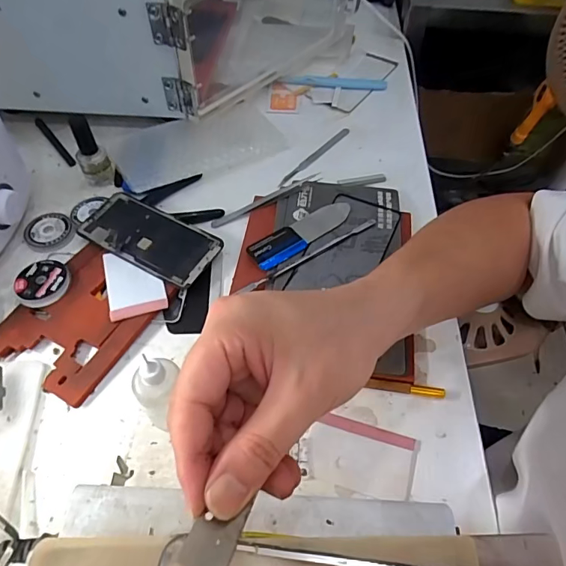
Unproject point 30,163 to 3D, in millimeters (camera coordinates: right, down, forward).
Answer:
(-296, -140, 528)

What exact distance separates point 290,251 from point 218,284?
76 mm

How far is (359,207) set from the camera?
1.562 ft

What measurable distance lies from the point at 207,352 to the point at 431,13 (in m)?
0.671

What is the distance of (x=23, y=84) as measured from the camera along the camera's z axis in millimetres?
523

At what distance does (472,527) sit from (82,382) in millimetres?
311

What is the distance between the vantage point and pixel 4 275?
1.424ft

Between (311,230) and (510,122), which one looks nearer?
(311,230)

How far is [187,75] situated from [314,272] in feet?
0.852

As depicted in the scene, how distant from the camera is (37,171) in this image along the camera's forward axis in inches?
20.57

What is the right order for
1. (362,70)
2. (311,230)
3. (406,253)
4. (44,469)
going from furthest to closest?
(362,70)
(311,230)
(44,469)
(406,253)

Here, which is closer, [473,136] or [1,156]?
[1,156]

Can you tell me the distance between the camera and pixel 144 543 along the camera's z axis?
177 millimetres

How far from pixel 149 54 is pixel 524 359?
1.126 meters

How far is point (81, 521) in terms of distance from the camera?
9.49 inches

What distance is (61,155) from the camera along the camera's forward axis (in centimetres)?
53.6

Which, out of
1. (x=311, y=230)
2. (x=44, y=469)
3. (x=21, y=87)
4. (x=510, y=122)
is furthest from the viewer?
(x=510, y=122)

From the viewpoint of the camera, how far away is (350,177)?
1.675 ft

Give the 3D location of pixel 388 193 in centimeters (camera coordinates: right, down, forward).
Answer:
(11.4, -9.7, 49.1)

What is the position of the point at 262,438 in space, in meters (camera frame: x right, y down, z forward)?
(-0.008, 0.064, 0.185)

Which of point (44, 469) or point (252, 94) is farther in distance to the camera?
point (252, 94)

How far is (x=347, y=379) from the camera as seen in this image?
203 millimetres

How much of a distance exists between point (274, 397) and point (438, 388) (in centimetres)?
22.4
